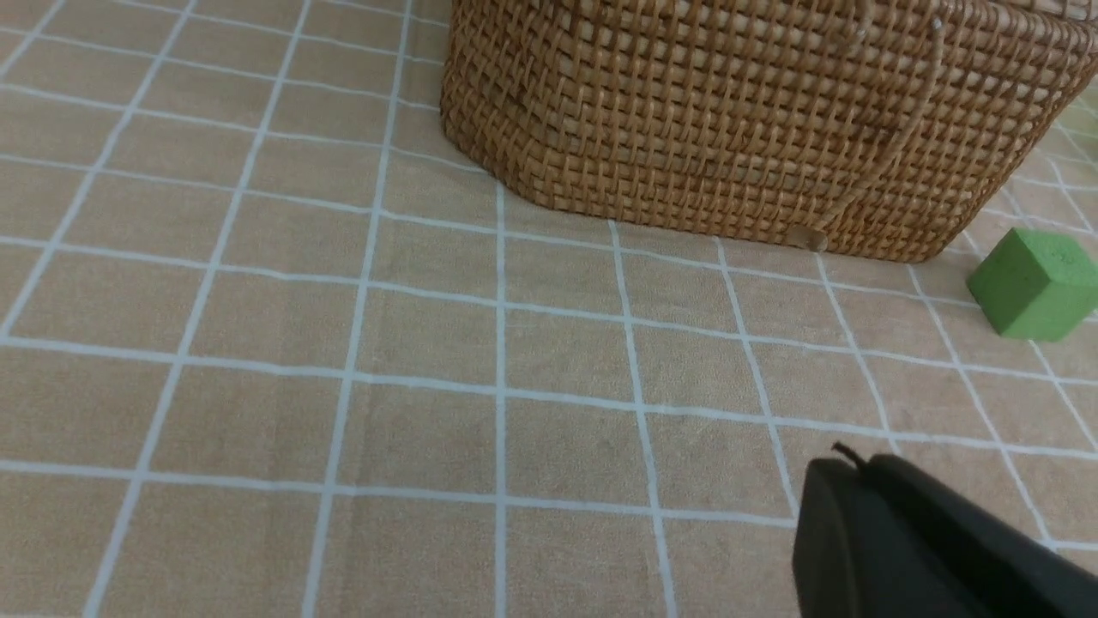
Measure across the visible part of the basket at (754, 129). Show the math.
Actual size ≈ 24.7 cm
Edges: (443, 131), (1046, 131)
Apparent size = 1046 - 443 = 603 px
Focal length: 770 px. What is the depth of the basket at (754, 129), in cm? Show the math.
Distance from the camera = focal length · actual size / apparent size = 770 · 24.7 / 603 = 31.5 cm
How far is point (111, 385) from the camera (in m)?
0.217
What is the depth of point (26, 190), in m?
0.259
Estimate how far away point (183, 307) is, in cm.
24.2
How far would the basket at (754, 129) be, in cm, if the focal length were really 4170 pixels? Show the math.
Distance from the camera = focal length · actual size / apparent size = 4170 · 24.7 / 603 = 170.8 cm
